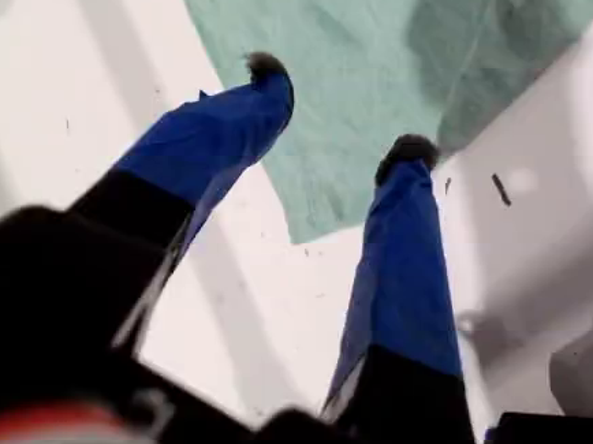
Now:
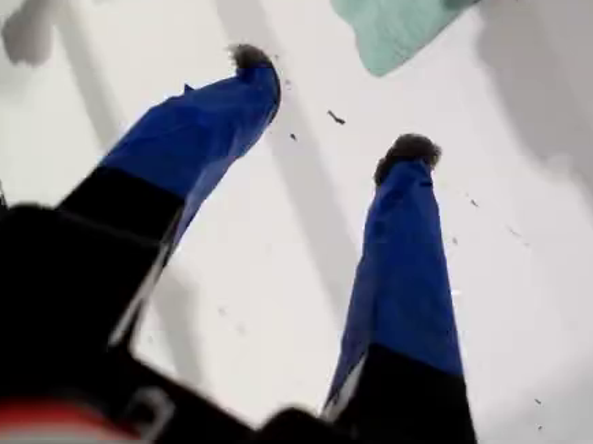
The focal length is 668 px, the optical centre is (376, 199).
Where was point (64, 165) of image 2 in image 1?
out of view
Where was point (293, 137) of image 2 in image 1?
hidden
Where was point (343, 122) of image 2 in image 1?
hidden
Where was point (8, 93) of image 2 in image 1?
out of view
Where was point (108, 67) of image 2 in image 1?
out of view
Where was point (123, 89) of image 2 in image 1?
out of view
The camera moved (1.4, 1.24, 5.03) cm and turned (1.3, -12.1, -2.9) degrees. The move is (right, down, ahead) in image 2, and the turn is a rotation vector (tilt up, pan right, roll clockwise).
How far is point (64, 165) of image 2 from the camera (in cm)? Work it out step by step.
Same point in image 1: out of view, so can't triangulate
Depth ≈ 45.5 cm
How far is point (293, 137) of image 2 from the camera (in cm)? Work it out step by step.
Same point in image 1: hidden, so can't triangulate
Depth ≈ 33.2 cm
